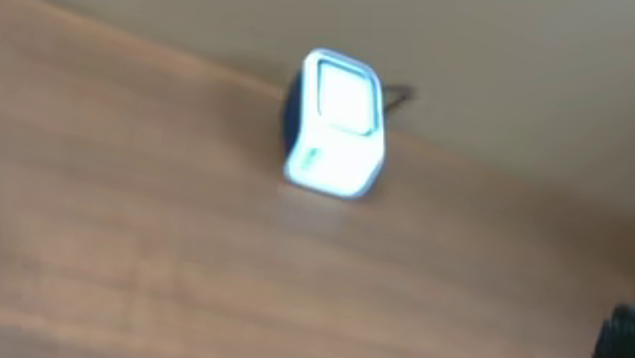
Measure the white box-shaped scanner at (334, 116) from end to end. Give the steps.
Actual span ≈ 14.8 cm
Endpoints: (334, 53), (334, 195)
Span in the image = 195 - 53 = 142 px
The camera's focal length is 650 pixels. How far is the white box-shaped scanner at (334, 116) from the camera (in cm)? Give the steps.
Distance = focal length × actual span / span in the image = 650 × 14.8 / 142 = 67.7 cm
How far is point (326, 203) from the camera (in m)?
0.644
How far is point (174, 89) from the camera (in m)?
0.670
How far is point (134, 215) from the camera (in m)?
0.515
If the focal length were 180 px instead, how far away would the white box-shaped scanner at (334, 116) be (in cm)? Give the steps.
Distance = focal length × actual span / span in the image = 180 × 14.8 / 142 = 18.8 cm
